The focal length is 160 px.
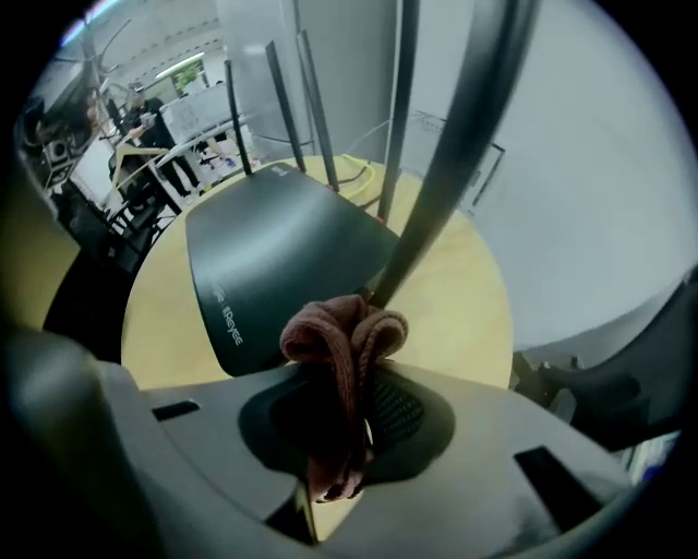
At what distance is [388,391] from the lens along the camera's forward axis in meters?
0.07

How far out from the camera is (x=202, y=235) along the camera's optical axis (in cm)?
15.0

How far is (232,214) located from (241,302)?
4.26 inches

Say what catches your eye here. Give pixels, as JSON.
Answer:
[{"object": "bunched reddish-brown cloth", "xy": [345, 336]}]

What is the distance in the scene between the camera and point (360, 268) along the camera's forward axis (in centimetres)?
13.6

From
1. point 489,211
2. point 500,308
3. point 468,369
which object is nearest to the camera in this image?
point 468,369

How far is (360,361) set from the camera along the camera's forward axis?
8.6 centimetres

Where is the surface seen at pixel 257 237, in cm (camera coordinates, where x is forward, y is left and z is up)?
(14.7, 9.1, 3.7)

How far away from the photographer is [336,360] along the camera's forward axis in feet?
0.27

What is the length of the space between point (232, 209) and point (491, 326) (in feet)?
1.10

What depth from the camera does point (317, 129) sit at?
146 millimetres

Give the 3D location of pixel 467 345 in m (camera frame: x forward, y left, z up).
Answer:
(0.146, -0.125, -0.075)

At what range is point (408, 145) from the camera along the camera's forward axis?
466 mm

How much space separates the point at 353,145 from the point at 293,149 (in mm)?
533

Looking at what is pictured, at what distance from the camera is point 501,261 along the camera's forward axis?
39.9 centimetres

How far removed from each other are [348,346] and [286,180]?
0.21 m

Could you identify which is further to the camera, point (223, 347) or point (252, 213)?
point (252, 213)

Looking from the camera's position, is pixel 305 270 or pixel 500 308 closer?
pixel 305 270
